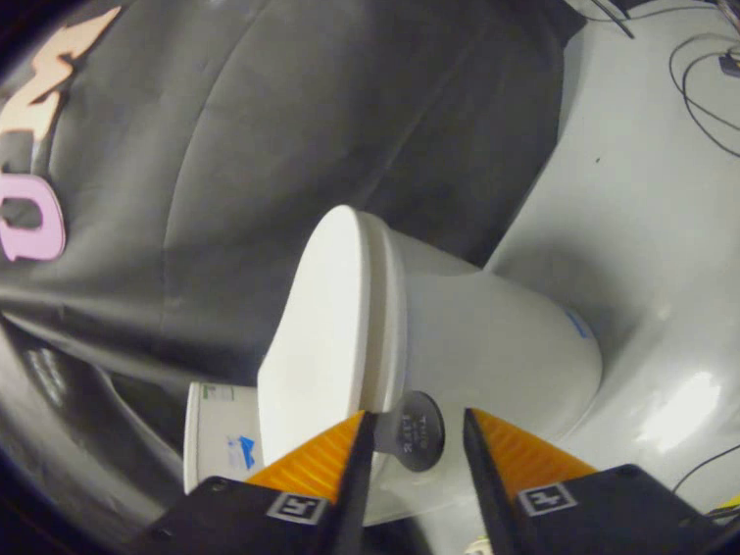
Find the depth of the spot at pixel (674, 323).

about 0.144 m

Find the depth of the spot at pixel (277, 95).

about 0.234 m

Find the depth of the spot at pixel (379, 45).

about 0.210 m

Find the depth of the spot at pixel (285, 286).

about 0.400 m

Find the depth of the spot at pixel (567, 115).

about 0.270 m

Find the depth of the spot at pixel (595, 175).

about 0.234 m

